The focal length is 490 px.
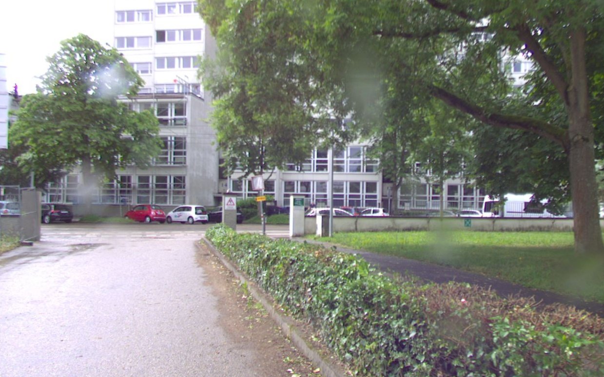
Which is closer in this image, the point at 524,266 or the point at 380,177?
the point at 524,266

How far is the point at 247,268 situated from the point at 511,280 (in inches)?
178

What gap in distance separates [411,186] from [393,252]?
126 feet

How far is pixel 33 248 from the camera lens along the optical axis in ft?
53.4

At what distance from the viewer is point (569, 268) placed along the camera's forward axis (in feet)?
28.7

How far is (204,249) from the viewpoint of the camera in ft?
51.1

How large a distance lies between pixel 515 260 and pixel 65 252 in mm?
12766

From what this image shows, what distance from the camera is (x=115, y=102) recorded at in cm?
4001

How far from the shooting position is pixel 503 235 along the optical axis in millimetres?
21594

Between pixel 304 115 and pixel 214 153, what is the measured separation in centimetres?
4122

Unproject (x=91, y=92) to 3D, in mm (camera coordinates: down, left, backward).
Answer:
(-7655, 17286, -40837)

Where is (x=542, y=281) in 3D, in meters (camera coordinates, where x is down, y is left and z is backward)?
(1.44, -3.83, -7.56)

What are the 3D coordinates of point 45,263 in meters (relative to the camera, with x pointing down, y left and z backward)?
(1.86, 6.55, -12.65)

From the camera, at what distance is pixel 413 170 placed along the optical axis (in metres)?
47.8

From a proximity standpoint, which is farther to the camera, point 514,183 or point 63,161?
point 63,161

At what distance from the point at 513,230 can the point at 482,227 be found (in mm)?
1882

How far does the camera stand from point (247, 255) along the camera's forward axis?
894 centimetres

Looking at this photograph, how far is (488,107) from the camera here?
11.0m

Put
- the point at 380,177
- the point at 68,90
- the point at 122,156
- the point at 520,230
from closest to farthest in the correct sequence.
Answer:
the point at 520,230, the point at 68,90, the point at 122,156, the point at 380,177

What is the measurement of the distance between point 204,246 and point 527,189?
34.2 ft

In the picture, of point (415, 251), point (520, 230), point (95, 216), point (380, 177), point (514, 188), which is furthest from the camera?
point (380, 177)

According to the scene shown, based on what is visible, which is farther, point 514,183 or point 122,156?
point 122,156

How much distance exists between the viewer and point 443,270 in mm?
9238
